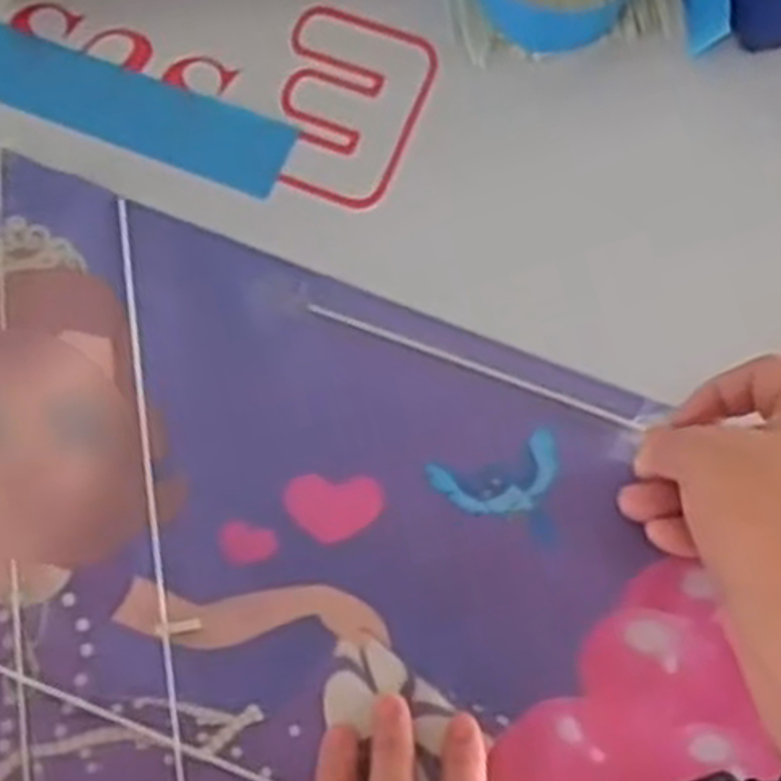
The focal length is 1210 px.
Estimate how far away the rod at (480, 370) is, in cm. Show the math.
Endpoints: (306, 310), (645, 430)
Actual size ≈ 15.1 cm
Size in pixels = √((645 − 306)² + (430 − 310)²) = 360 px
Depth = focal length × actual size / size in pixels = 1210 × 15.1 / 360 = 50.8 cm
